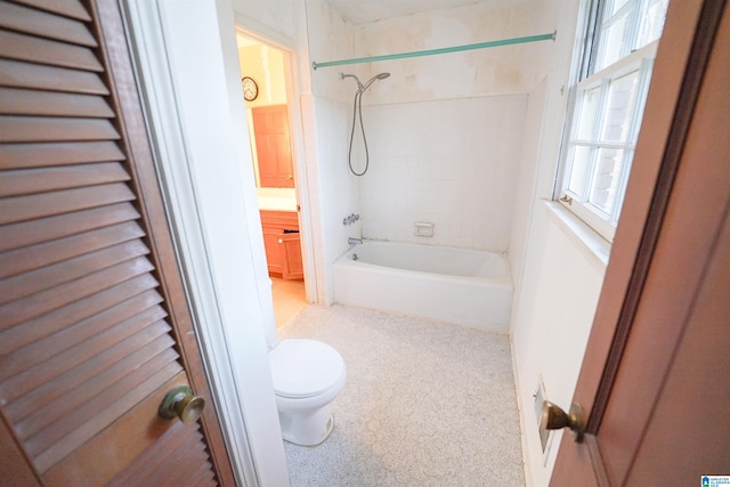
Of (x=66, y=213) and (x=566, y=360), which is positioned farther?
(x=566, y=360)

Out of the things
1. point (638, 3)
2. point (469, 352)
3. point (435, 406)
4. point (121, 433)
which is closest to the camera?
point (121, 433)

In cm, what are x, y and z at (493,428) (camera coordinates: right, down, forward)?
(68, 98, 156)

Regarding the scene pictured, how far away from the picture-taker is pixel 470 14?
7.72 feet

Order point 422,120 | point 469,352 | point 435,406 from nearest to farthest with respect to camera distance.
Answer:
point 435,406 → point 469,352 → point 422,120

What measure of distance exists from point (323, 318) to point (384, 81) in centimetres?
226

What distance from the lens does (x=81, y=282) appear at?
0.46 m

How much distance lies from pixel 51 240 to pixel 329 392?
3.92 feet

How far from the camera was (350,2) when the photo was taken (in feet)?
7.38

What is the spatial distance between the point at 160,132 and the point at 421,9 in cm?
268

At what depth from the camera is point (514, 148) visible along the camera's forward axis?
8.50 ft

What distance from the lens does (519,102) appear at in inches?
97.1

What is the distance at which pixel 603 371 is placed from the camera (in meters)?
0.51

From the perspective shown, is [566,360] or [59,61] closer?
[59,61]

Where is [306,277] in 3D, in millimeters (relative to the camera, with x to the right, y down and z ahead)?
(-540, 315, 2701)

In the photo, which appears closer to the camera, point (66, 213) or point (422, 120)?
point (66, 213)

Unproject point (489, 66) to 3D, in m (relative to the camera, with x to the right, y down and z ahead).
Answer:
(1.04, -1.47, 2.44)

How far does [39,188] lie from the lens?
15.7 inches

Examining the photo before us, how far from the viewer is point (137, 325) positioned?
0.54 m

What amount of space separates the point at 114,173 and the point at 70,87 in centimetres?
13

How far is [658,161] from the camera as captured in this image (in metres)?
0.41

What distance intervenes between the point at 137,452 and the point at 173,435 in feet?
0.27

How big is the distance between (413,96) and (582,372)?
2670 millimetres
